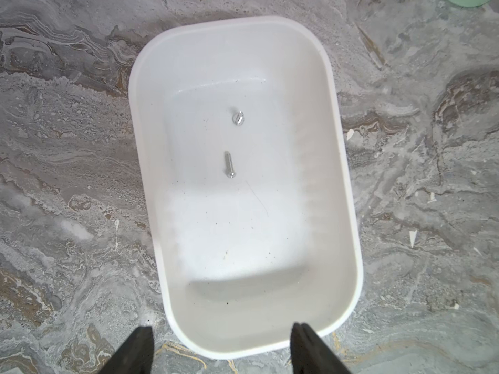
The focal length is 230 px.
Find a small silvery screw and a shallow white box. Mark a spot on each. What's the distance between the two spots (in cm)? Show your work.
Small silvery screw: at (238, 118), depth ≈ 23.5 cm
Shallow white box: at (256, 236), depth ≈ 24.1 cm
Gap across the image ≈ 11.4 cm
Depth gap = 24.1 - 23.5 = 0.6 cm
Distance = sqrt(gap across the image^2 + depth gap^2) = sqrt(11.4^2 + 0.6^2) = 11.4 cm
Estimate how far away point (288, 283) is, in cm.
24.2
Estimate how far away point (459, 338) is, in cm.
26.4
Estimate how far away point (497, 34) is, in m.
0.267
